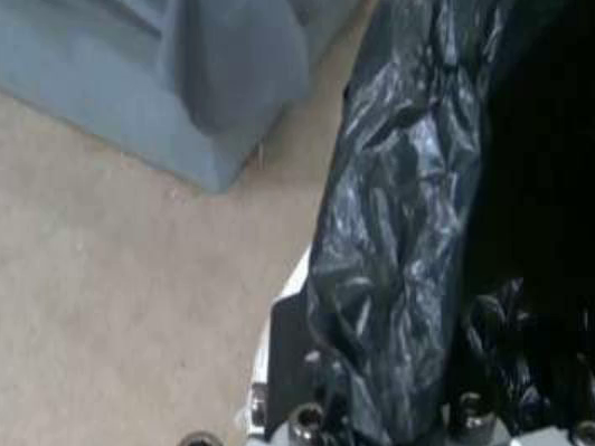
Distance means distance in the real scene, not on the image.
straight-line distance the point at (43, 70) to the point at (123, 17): 23.5 centimeters
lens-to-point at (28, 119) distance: 81.9 centimeters
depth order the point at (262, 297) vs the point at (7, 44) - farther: The point at (7, 44)
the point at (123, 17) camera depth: 59.0 centimeters
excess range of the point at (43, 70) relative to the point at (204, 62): 20.2 centimeters
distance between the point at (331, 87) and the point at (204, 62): 30.6 centimeters
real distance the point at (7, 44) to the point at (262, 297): 46.4 centimeters
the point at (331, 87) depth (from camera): 82.5 centimeters
